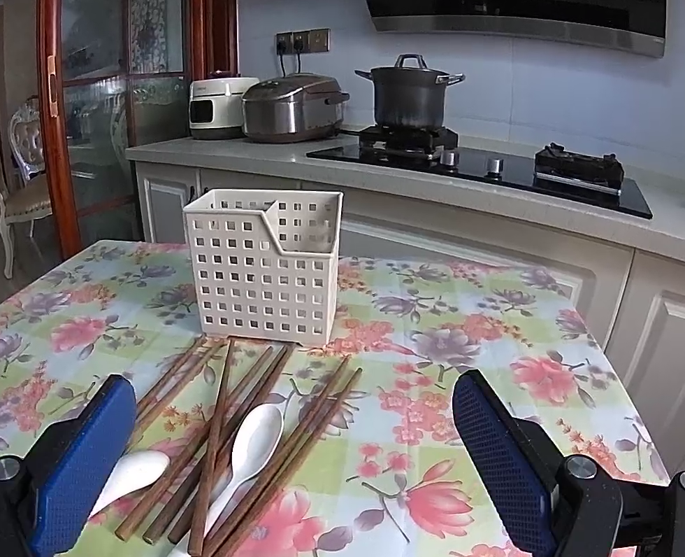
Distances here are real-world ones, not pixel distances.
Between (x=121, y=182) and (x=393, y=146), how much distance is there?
3.685 feet

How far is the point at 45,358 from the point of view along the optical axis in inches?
15.35

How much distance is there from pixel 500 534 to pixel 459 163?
2.744ft

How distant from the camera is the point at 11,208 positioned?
205.6 centimetres

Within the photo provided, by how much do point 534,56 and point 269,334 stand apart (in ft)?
3.770

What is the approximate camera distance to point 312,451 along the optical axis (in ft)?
1.045

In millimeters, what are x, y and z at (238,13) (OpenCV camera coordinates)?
(-428, -1151, 1582)

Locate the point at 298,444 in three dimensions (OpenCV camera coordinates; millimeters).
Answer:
(-32, 131, 323)

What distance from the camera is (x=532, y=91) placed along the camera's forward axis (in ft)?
3.671

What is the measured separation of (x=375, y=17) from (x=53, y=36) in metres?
1.086

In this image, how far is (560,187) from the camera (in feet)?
2.638

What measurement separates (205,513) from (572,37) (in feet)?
4.172

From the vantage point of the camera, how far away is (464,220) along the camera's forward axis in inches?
31.66

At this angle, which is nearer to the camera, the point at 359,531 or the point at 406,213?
the point at 359,531

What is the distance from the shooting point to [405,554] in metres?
0.236

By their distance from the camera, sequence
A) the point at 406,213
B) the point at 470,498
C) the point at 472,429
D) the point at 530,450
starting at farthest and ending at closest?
the point at 406,213, the point at 470,498, the point at 472,429, the point at 530,450

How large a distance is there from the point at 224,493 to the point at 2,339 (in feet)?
1.215

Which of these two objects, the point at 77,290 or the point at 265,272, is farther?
the point at 77,290

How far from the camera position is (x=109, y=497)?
24.3 cm

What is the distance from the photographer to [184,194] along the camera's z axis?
1262 mm

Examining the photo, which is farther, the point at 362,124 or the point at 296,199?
the point at 362,124

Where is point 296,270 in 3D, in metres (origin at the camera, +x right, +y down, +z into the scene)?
(-0.044, -0.008, 0.411)

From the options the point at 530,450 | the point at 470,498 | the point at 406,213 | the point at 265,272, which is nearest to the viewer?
the point at 530,450
